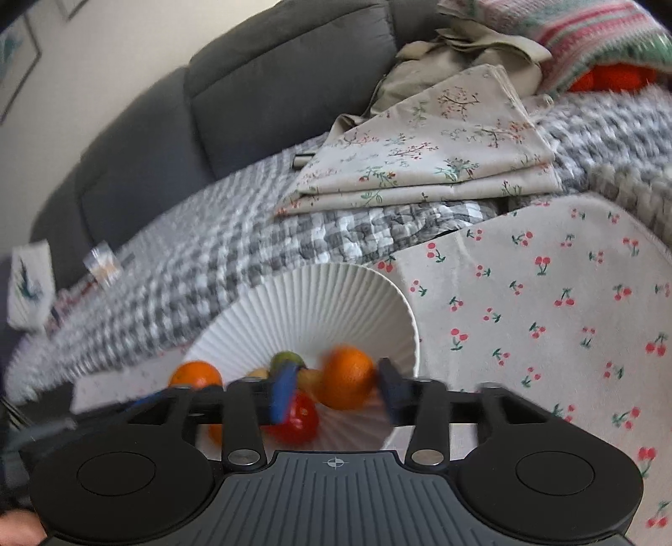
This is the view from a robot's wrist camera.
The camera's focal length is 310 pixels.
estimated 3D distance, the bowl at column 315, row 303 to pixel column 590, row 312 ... 22 centimetres
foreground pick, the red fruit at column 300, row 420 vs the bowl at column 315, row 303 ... the red fruit
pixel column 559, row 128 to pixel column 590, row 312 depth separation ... 10 centimetres
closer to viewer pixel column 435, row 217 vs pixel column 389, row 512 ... pixel column 389, row 512
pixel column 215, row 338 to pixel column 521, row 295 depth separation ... 8 centimetres
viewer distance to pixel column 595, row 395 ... 13 centimetres
